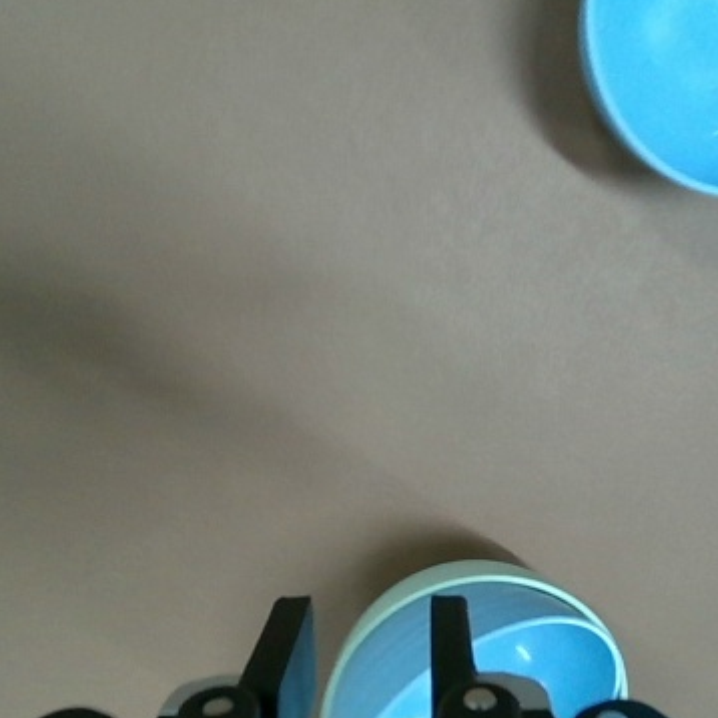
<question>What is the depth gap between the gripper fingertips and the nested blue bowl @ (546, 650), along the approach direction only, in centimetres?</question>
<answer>19.4 cm.</answer>
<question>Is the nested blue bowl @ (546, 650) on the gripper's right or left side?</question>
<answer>Right.</answer>
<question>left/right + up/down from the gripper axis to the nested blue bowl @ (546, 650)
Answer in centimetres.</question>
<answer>6.9 cm right, 9.8 cm down.</answer>
